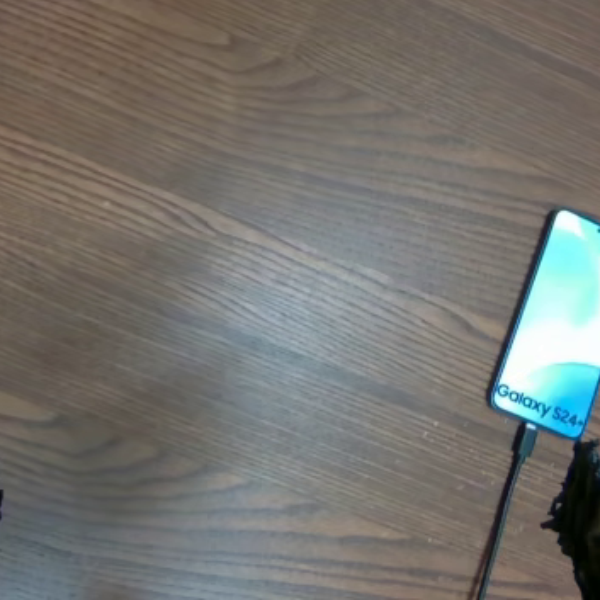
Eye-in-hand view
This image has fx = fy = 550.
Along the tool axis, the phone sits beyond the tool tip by 11.0 in.
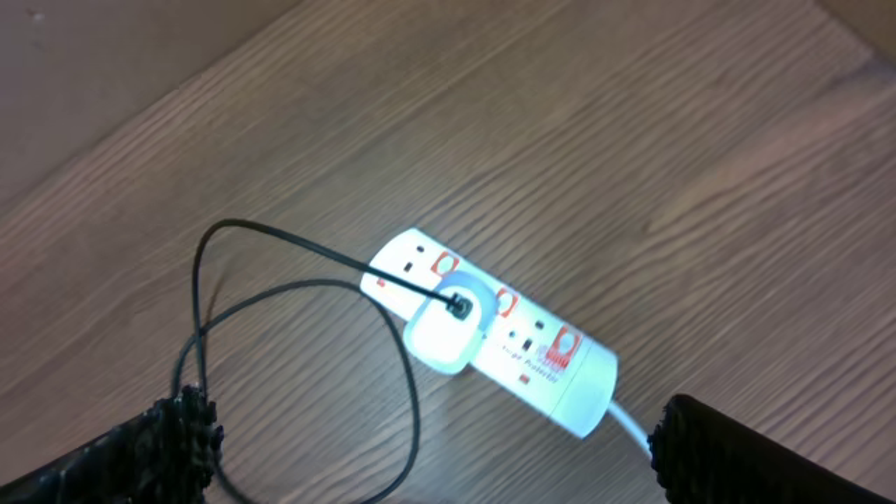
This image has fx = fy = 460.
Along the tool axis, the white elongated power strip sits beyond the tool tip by 7.9 in.
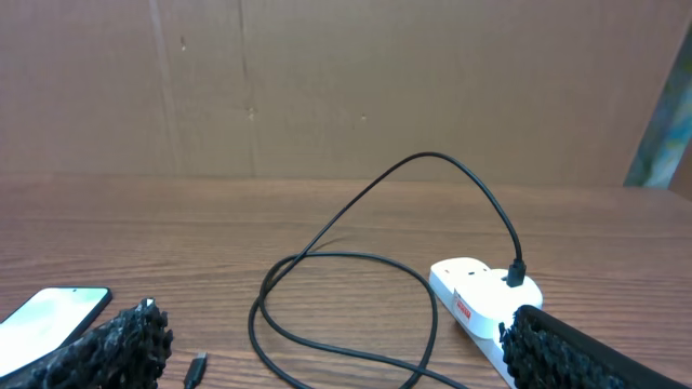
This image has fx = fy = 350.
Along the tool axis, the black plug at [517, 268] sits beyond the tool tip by 6.5 in.
